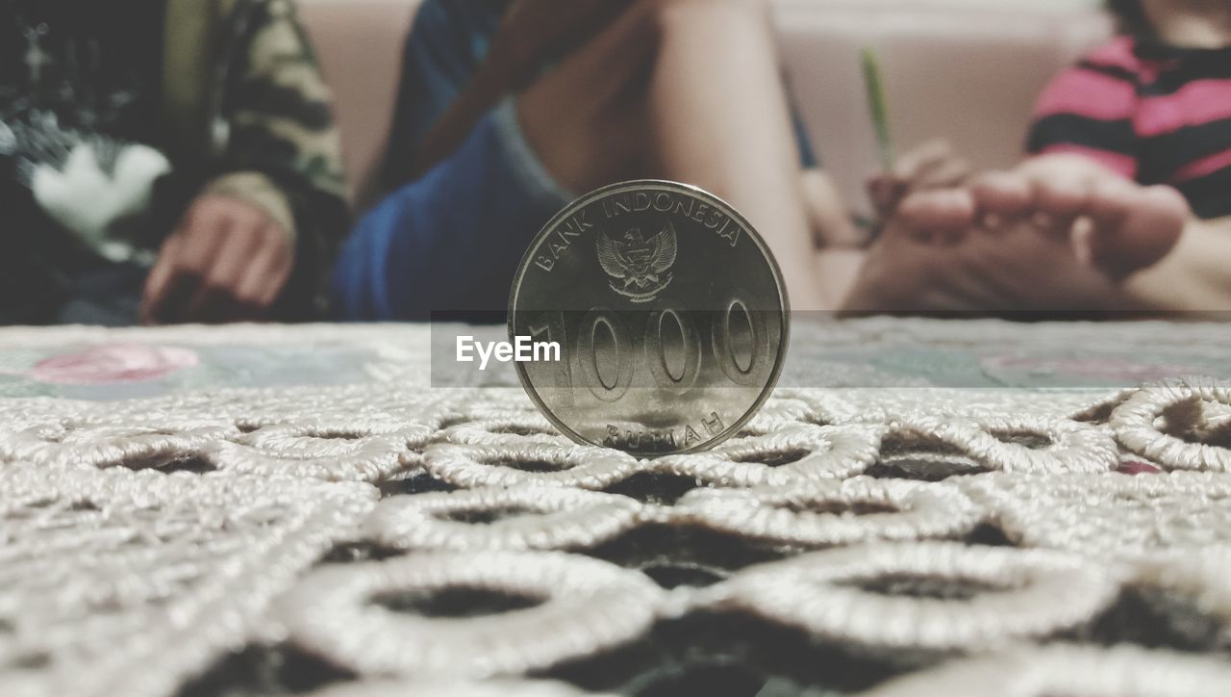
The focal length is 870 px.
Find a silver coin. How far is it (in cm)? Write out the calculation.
Position in the image: (649, 319)
Opposite edges: (521, 268), (779, 371)
Apparent span = sqrt((779 - 521)**2 + (371 - 268)**2) = 278 px
Real span ~ 2.4 cm
Depth = focal length * real span / apparent span = 870 * 2.4 / 278 = 7.5 cm
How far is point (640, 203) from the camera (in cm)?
7.4
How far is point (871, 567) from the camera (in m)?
0.055
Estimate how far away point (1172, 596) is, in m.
0.054
